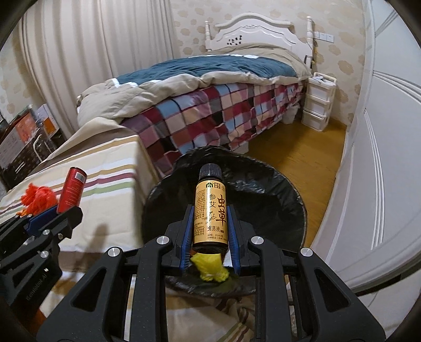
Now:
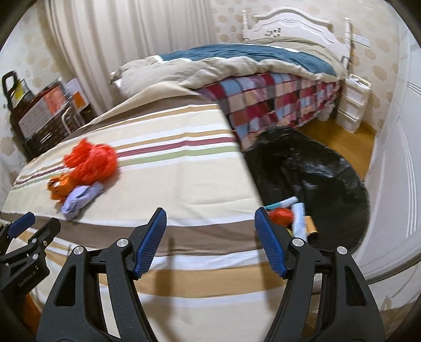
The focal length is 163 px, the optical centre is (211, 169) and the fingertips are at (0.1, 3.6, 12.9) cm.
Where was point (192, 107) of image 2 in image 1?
[116, 141]
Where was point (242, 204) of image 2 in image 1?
[119, 237]
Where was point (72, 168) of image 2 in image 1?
[27, 206]
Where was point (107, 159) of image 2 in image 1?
[46, 199]
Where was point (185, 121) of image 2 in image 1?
[106, 158]
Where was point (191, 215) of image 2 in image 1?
[87, 244]
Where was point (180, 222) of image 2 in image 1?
[81, 248]
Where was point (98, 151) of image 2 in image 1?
[40, 192]
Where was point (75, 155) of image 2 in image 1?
[27, 196]
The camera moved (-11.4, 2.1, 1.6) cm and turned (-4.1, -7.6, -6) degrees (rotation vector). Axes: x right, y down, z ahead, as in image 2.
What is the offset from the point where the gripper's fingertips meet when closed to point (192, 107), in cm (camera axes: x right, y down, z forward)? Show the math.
Same point in image 1: (116, 141)
Lens distortion: too large to triangulate
Depth by eye ≈ 29.7 cm
Right of the camera ≈ -3.6 cm
Down from the camera ≈ -12.0 cm
From the fingertips = (right, down, depth) - fingertips = (-3.6, -12.0, 29.7) - (0.1, 3.6, 12.9) = (-3.7, -15.6, 16.8) cm
Is that point where the fingertips would close? no
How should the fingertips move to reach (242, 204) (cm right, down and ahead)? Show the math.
Same point in image 1: (119, 237)
Lens distortion: too large to triangulate
Depth by eye ≈ 14.6 cm
Right of the camera = (x - centre x) * depth / focal length = (242 - 211) * 14.6 / 163 = 2.8 cm
Down from the camera = (y - centre y) * depth / focal length = (204 - 169) * 14.6 / 163 = 3.1 cm
From the fingertips = (right, down, depth) - fingertips = (2.8, 3.1, 14.6) - (0.1, 3.6, 12.9) = (2.7, -0.5, 1.7) cm
Is that point where the fingertips would close? no
